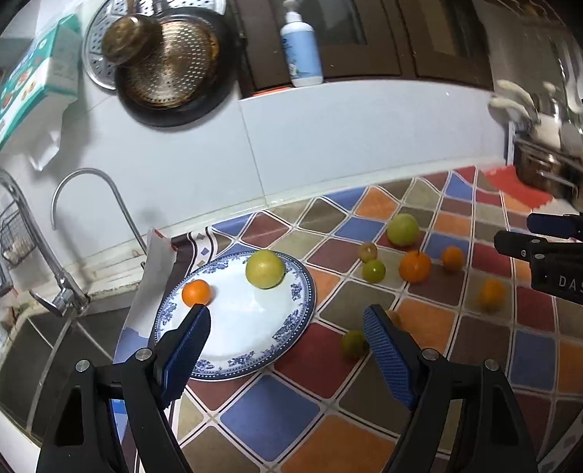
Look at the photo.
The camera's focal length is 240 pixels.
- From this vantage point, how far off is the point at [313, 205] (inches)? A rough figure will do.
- roughly 17 in
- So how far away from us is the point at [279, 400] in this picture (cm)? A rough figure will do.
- roughly 18 cm
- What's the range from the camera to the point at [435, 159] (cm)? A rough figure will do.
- roughly 46 cm
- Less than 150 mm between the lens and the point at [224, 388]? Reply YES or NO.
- NO
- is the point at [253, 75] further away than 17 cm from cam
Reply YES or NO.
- YES
